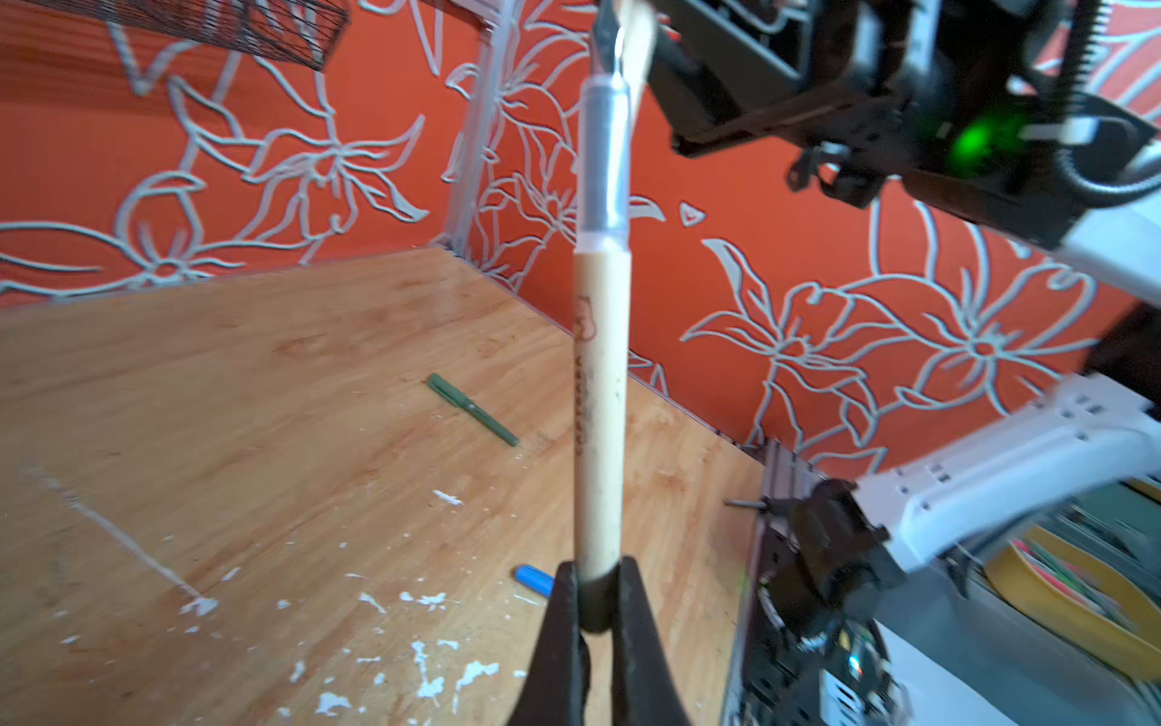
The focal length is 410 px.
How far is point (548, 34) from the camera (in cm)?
67.9
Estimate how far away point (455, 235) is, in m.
0.874
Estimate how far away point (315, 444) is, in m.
0.388
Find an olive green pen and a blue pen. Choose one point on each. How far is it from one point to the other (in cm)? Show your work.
Olive green pen: pixel (437, 384), depth ≈ 50.0 cm
Blue pen: pixel (538, 581), depth ≈ 35.5 cm
Offset across the image ≈ 20.5 cm
Depth offset = 50.0 - 35.5 = 14.5 cm
Straight-line distance = √(offset across the image² + depth offset²) = √(20.5² + 14.5²) = 25.1 cm
